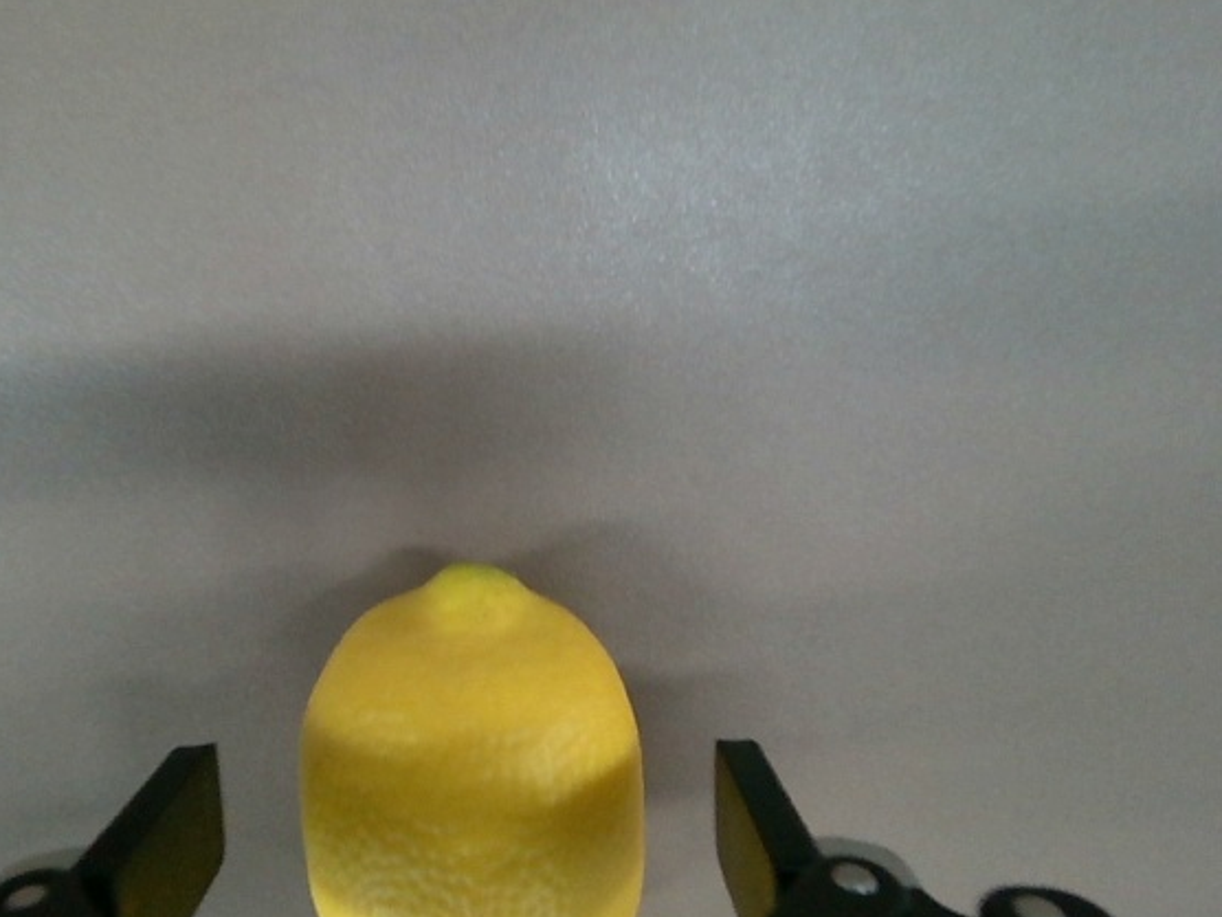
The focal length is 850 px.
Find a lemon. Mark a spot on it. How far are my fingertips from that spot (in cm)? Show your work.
Where the fingertips would meet: at (468, 759), depth ≈ 16.4 cm
Lemon: at (471, 753), depth ≈ 13.3 cm
Forward = object depth − fingertip depth = 13.3 − 16.4 = -3.1 cm
Right of the fingertips ≈ 0.3 cm
Down from the fingertips ≈ -1.2 cm
Total distance = √(forward² + right² + down²) = √((-3.1)² + 0.3² + (-1.2)²) = 3.3 cm
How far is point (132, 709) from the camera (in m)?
0.19
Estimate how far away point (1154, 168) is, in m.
0.17
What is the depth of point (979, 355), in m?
0.18
